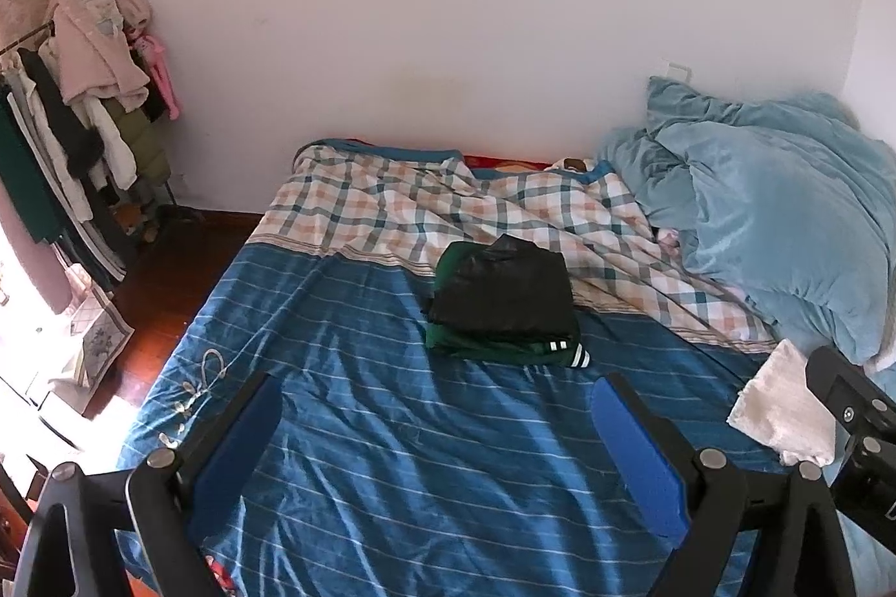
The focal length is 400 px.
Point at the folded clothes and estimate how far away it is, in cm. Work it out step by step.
Position in the image: (505, 304)
Edges: (432, 293), (573, 304)
Size in the image = √((573 − 432)² + (304 − 293)²) = 141 px
Physical size ≈ 30.6 cm
Distance = focal length × physical size ÷ size in the image = 400 × 30.6 ÷ 141 = 86.8 cm
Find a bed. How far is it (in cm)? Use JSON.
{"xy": [431, 501], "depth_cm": 61.2}
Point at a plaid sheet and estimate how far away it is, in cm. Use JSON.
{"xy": [431, 210], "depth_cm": 117.2}
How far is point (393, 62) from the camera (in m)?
1.210
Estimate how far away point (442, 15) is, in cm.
107.0
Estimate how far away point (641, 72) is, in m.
1.045
